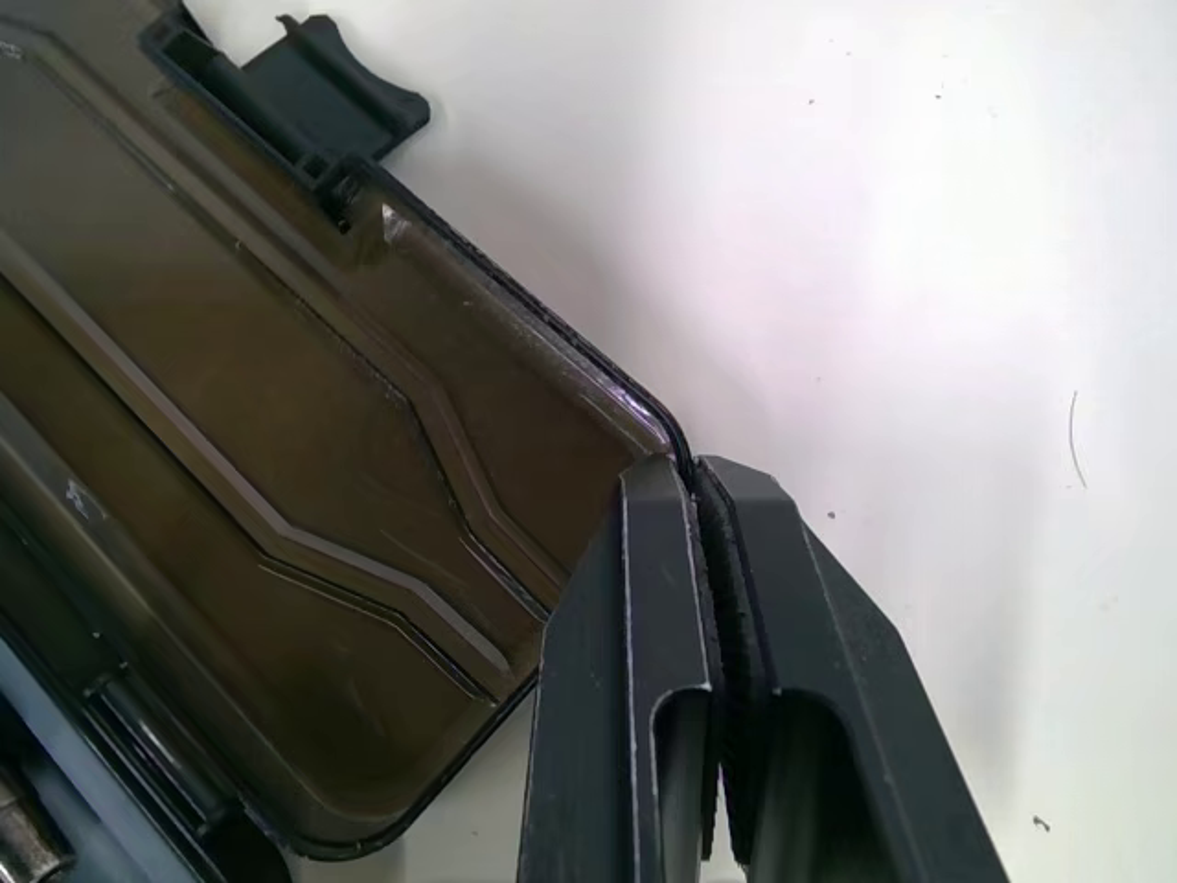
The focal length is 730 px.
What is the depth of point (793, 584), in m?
0.068
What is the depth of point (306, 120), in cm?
12.7
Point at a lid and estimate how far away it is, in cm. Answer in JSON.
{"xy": [217, 495], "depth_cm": 11.5}
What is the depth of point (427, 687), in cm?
10.5
